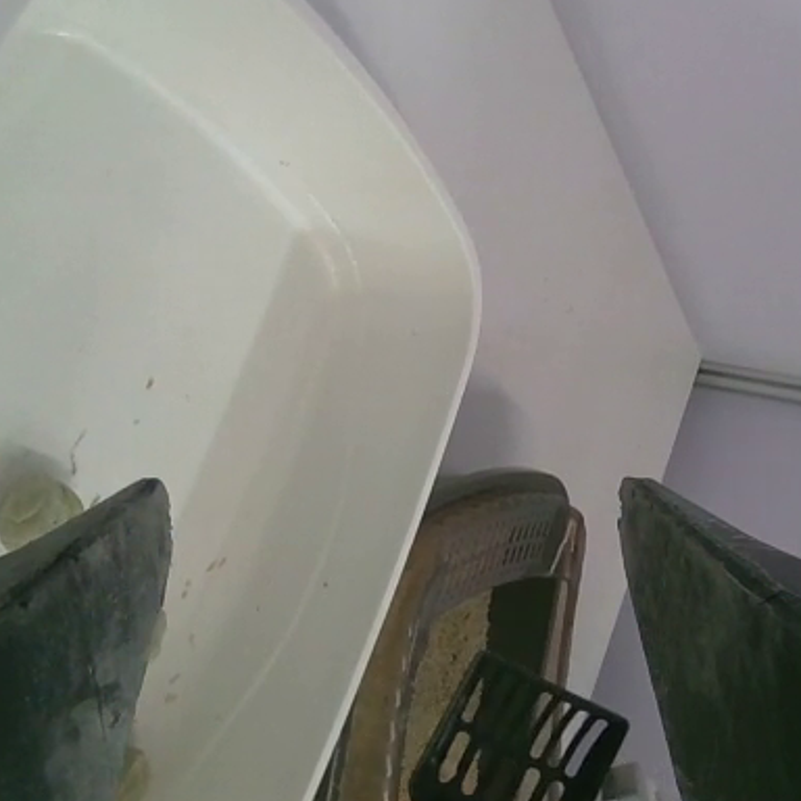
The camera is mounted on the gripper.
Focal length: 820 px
Does the TCP fall short of the litter box located at (192, 253) after 0.3 m along its heading? (Y/N) N.
What left-right shift would put the TCP in line with the small black slotted scoop located at (516, 760)? No need to be exact. Right 0.07 m.
The litter box located at (192, 253) left of the gripper? (Y/N) Y.
